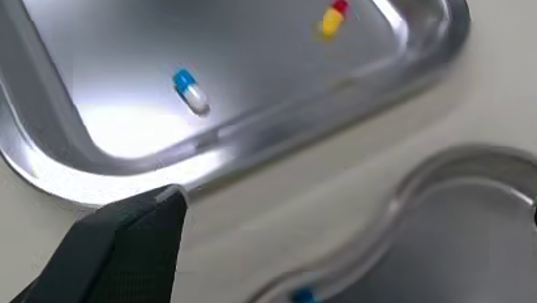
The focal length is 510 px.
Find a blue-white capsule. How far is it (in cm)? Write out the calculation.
Pixel: (185, 82)
Edge pixels: (177, 73), (205, 113)
Span in the image = sqrt((205 - 177)^2 + (113 - 73)^2) = 49 px
Physical span: about 2.1 cm
Depth = focal length * physical span / span in the image = 510 * 2.1 / 49 = 21.9 cm
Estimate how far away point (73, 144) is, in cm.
20.0
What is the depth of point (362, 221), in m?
0.21
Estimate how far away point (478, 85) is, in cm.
25.1
